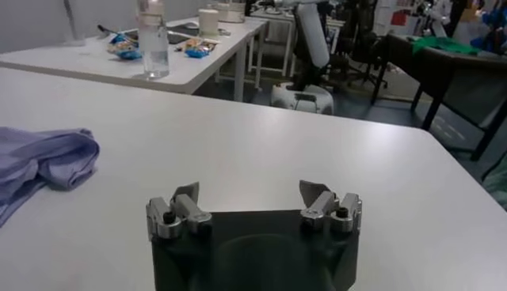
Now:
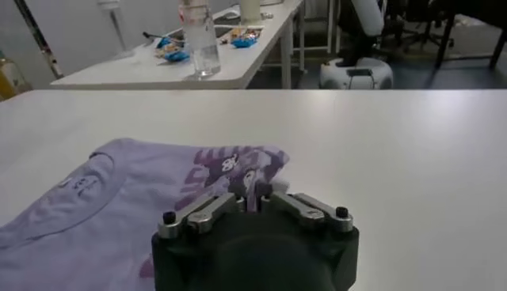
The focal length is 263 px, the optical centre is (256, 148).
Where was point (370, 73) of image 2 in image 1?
[314, 100]
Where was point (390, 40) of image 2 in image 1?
[336, 74]
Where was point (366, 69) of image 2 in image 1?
[311, 96]
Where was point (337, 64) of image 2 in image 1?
[287, 87]
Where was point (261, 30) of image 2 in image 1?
[215, 44]
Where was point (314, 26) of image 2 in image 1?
[274, 49]
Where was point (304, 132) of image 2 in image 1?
[226, 135]
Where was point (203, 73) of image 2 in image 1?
[151, 75]
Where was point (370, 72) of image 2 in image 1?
[314, 98]
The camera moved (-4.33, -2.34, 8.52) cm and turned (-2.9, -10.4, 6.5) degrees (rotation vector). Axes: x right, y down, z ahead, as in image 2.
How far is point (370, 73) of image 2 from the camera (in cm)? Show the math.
Same point in image 1: (314, 100)
Lens distortion: small
With the camera's turn undone = (314, 100) rotated by (2.9, 10.4, -6.5) degrees = (360, 73)
Parallax in x = 360 - 370 = -10 px
Pixels from centre = 360 - 256 = 104 px
Depth = (focal length · move right - pixels from centre · move ahead) / parallax = (263 · (-4.33) - 104 · 8.52) / (-10) = (-1138.79 - 886.08) / (-10) = -2024.87 / (-10) = 202.5 cm
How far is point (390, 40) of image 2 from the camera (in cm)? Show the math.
Same point in image 1: (336, 74)
Lens distortion: small
With the camera's turn undone = (336, 74) rotated by (2.9, 10.4, -6.5) degrees = (383, 41)
Parallax in x = 383 - 390 = -7 px, too small to triangulate
Depth ≈ 342.4 cm
